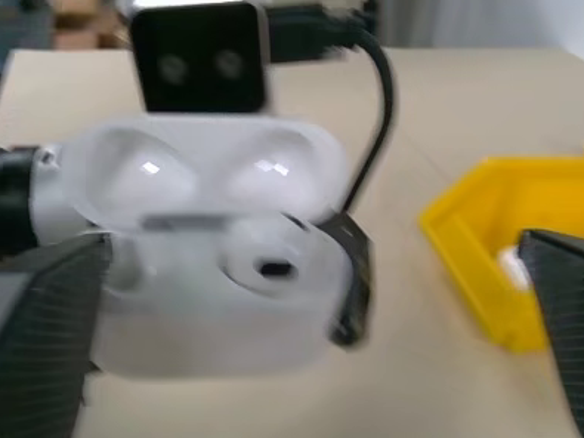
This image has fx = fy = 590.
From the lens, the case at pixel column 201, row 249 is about 14 centimetres away.
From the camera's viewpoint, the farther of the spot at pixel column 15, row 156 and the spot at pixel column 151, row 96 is the spot at pixel column 15, row 156.
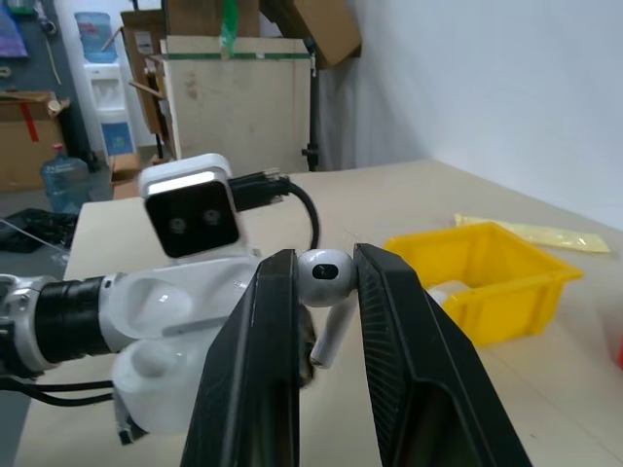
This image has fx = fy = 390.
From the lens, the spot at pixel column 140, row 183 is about 18 centimetres away.
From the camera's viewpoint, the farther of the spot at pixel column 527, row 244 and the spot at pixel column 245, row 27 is the spot at pixel column 245, row 27.
